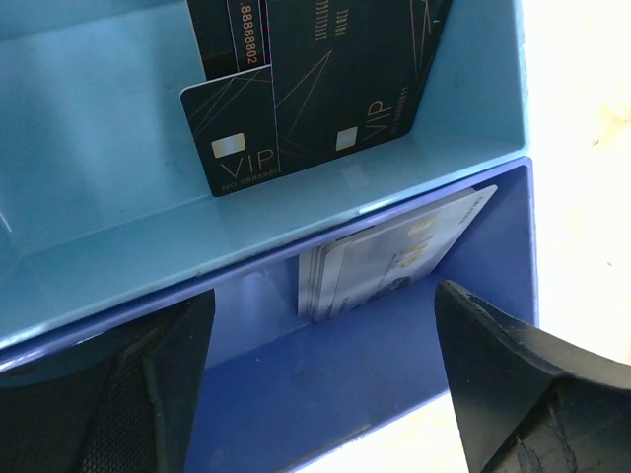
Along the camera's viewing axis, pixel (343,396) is 158 mm out.
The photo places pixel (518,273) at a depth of 151 mm.
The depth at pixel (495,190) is 142 mm.
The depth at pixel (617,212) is 251 mm.
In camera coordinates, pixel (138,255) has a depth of 127 mm.
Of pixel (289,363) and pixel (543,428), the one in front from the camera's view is pixel (543,428).
